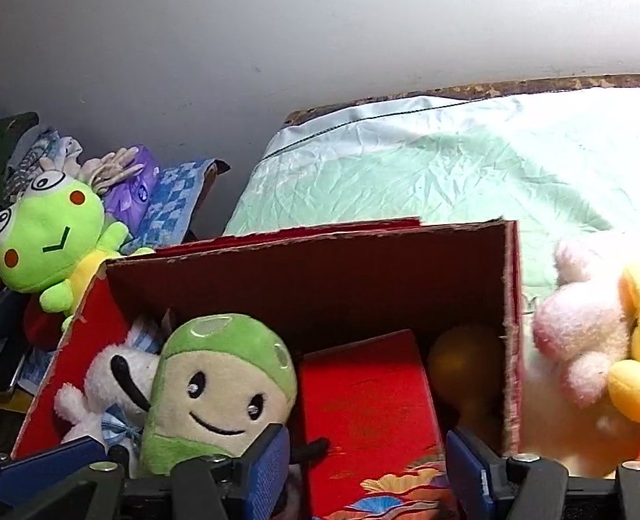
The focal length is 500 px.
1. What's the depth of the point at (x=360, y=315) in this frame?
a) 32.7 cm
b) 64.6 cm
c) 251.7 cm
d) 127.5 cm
a
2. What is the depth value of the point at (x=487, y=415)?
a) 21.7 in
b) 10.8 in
b
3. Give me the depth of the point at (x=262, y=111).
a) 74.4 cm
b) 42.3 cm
a
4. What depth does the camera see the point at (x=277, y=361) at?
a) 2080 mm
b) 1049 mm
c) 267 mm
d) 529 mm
c
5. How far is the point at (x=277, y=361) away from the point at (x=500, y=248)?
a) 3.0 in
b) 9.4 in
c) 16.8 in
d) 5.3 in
d
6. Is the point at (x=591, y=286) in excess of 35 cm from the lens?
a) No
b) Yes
a
